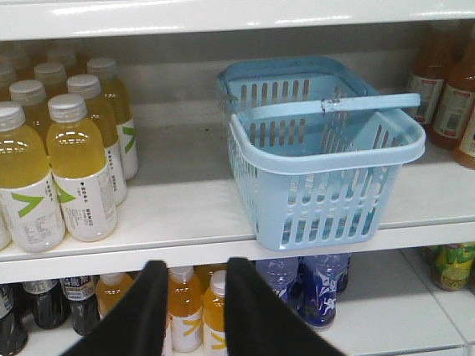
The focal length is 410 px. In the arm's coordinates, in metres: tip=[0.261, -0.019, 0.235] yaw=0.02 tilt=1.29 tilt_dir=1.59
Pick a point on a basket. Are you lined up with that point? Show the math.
Basket: at (320, 197)
Where the gripper would land if lowered straight down: below the picture
Error right in the picture ≈ 0.145 m
Error up in the picture ≈ 0.282 m
Picture right, in the arm's axes = (cos(yaw), sin(yaw)) = (cos(0.02), sin(0.02)) = (1.000, 0.020)
Picture up, in the arm's axes = (-sin(yaw), cos(yaw)) = (-0.020, 1.000)
Move = error right * picture right + error up * picture up = 0.145 * (1.000, 0.020) + 0.282 * (-0.020, 1.000) = (0.139, 0.285) m
Goal = tip + move = (0.261, -0.019) + (0.139, 0.285) = (0.400, 0.266) m
Length of the move = sqrt(0.139^2 + 0.285^2) = 0.317 m
Lined up (within 0.02 m)? 0.317 >= 0.02, so no
